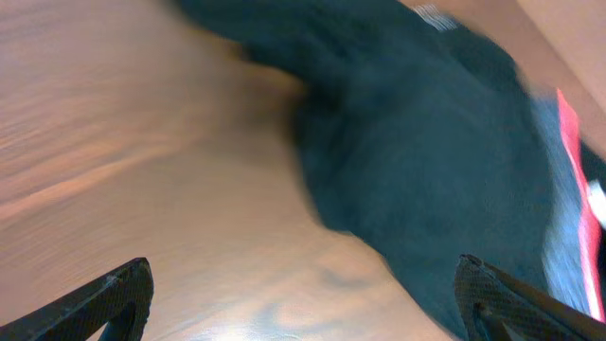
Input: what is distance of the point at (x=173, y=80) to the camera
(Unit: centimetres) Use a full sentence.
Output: From the viewpoint of this photo, the point at (x=173, y=80) is 32.8 cm away.
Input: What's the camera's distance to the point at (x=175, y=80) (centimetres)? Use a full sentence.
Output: The camera's distance to the point at (x=175, y=80) comes out to 32.8 cm.
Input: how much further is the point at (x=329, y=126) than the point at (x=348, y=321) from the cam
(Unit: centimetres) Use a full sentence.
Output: Subtracting the depth of the point at (x=348, y=321) from that of the point at (x=329, y=126) gives 4.5 cm.
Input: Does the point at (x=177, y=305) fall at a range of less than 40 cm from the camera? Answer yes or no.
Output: Yes
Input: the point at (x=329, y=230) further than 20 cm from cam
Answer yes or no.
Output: Yes
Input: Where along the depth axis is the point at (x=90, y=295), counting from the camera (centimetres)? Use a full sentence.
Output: The camera is separated from the point at (x=90, y=295) by 7.0 cm.
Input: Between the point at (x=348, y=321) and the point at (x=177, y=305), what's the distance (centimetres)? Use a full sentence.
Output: The real-world distance between the point at (x=348, y=321) and the point at (x=177, y=305) is approximately 16.0 cm.
